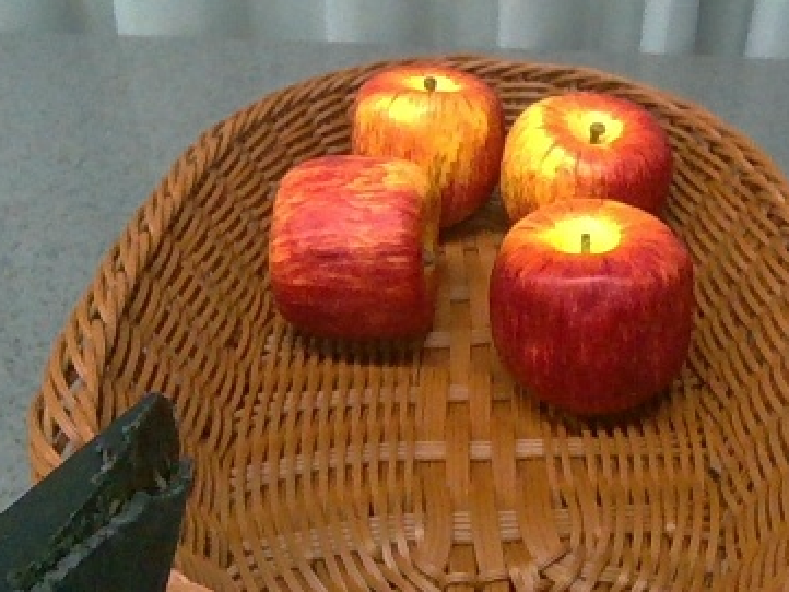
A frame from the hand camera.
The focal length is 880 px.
Please say distance from gripper finger tip until the wicker basket near (418, 551). Measure in inches. Answer in JSON. Answer: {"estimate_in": 6.6}
How far in front of the tool tip does the apple near (593, 306) sit along the approach axis, ignoring sideways offset? Measure in inches. Answer in JSON. Answer: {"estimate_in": 5.3}
State the lateral offset of the apple near (593, 306) with respect to the gripper tips. Measure in inches. Answer in JSON. Use signs: + is left. Answer: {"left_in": -1.3}
